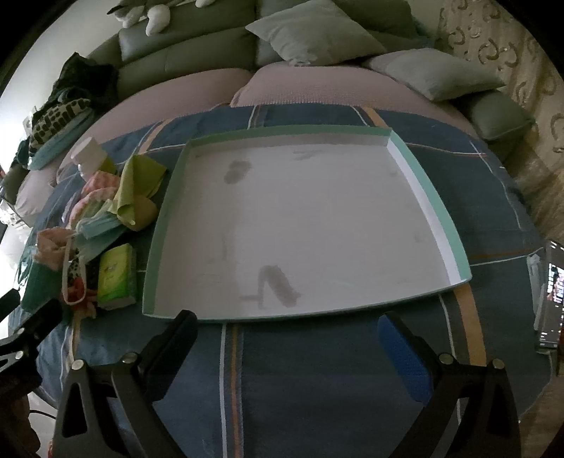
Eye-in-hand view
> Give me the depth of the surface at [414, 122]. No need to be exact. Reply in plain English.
That's 0.33 m.
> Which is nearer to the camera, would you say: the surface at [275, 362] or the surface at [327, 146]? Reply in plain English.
Looks like the surface at [275, 362].
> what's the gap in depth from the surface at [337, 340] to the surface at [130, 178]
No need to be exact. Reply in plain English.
Around 0.04 m, I think.
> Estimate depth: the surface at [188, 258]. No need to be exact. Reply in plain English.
Roughly 0.19 m from the viewpoint.
